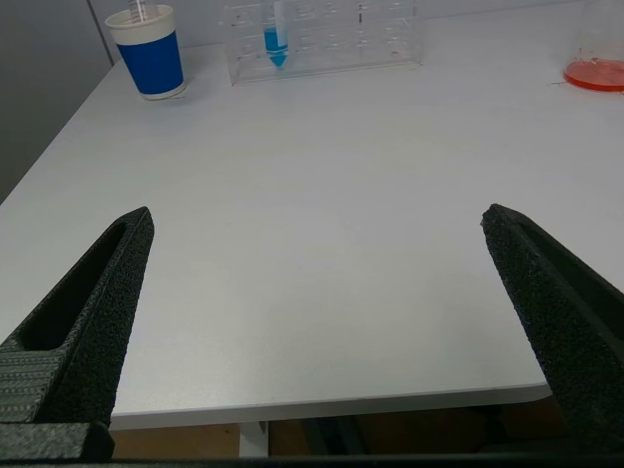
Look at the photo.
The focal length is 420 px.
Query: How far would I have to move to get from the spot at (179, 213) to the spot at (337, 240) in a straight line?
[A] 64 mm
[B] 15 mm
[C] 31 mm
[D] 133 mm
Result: [D] 133 mm
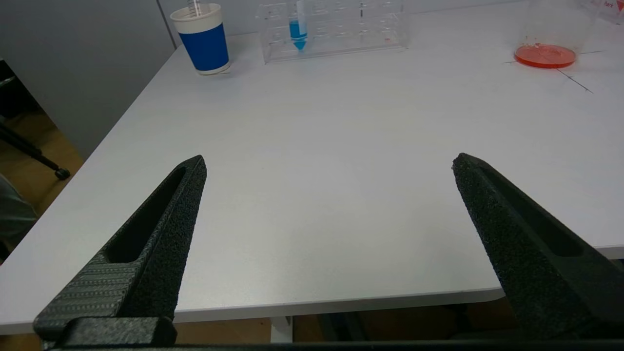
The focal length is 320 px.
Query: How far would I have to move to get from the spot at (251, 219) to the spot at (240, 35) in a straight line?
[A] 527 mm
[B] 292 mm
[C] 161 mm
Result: [A] 527 mm
